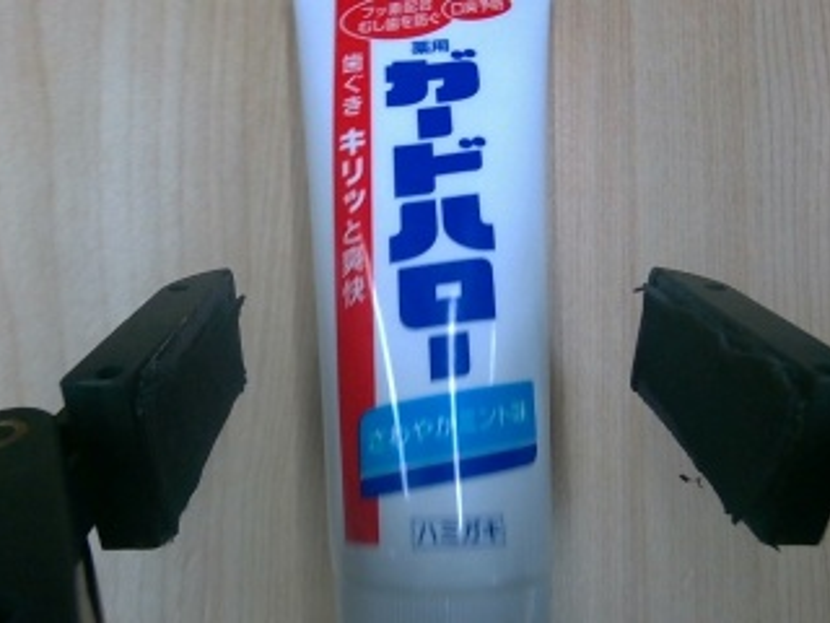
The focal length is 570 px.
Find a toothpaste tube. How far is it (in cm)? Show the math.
Position in the image: (424, 84)
Opposite edges: (320, 311), (545, 311)
Size in pixels = 545 - 320 = 225 px
Real size: about 4.6 cm
Distance from the camera = focal length * real size / size in pixels = 570 * 4.6 / 225 = 11.7 cm
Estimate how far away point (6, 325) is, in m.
0.128
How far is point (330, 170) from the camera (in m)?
0.116
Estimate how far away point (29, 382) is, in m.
0.126
